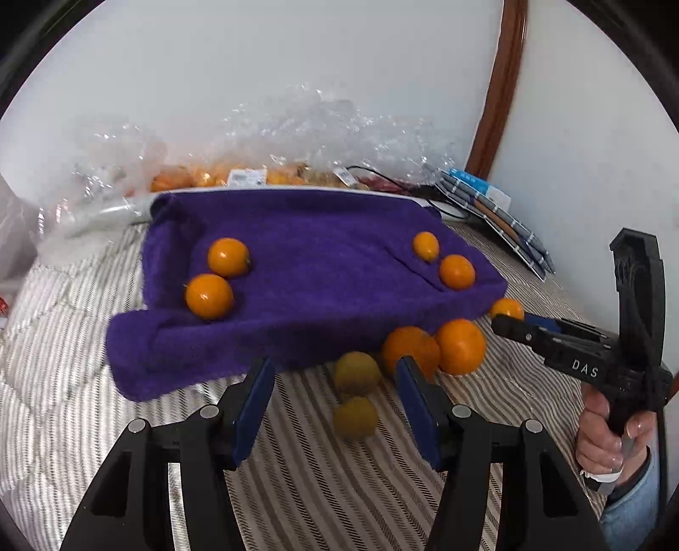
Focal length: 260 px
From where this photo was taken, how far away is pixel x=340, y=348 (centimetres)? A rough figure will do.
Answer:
Around 17 centimetres
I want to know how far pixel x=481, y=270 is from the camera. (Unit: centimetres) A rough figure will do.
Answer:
Around 27 centimetres
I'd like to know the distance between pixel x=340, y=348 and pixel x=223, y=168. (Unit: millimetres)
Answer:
Around 328 millimetres
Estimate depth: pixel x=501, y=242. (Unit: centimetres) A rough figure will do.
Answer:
Around 47 centimetres
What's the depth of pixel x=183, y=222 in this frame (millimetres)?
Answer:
Around 214 millimetres
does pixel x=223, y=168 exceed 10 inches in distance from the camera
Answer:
Yes
